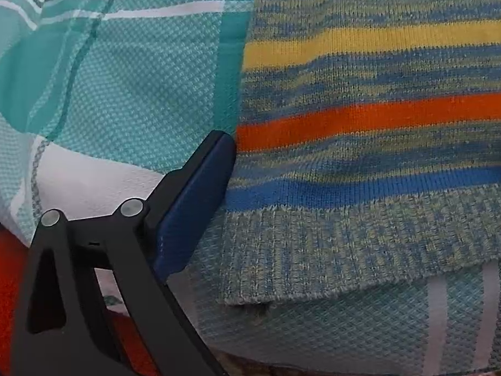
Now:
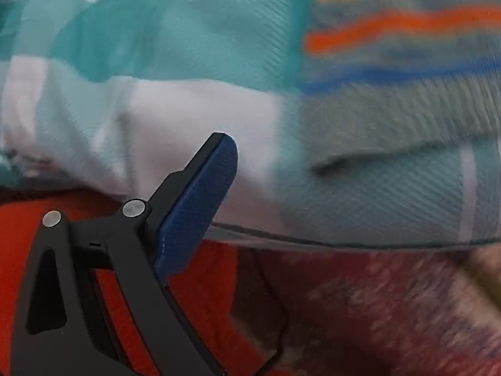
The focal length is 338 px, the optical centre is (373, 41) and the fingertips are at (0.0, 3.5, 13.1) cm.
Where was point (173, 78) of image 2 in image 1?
[82, 149]
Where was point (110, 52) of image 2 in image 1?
[32, 100]
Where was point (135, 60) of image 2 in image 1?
[50, 117]
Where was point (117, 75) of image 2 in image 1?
[33, 132]
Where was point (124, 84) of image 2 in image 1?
[38, 146]
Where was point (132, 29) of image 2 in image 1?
[53, 74]
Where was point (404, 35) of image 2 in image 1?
[360, 121]
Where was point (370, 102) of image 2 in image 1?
[302, 223]
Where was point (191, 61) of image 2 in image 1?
[102, 129]
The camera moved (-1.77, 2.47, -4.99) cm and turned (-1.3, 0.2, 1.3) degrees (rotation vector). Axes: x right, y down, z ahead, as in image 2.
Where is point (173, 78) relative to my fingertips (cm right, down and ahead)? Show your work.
In image 1: (82, 149)
Lens distortion: too large to triangulate
Depth by eye ≈ 14.1 cm
Right of the camera ≈ -9.6 cm
Down from the camera ≈ 1.8 cm
Offset = (right, down, depth) - fingertips = (-9.6, 1.8, 14.1) - (0.0, 3.5, 13.1) = (-9.6, -1.7, 1.0) cm
Would the fingertips close on that exact spot? no
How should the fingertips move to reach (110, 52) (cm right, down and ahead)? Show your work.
In image 1: (32, 100)
Lens distortion: too large to triangulate
Depth by eye ≈ 15.2 cm
Right of the camera ≈ -15.2 cm
Down from the camera ≈ 0.7 cm
Offset = (right, down, depth) - fingertips = (-15.2, 0.7, 15.2) - (0.0, 3.5, 13.1) = (-15.2, -2.8, 2.1) cm
Would the fingertips close on that exact spot? no
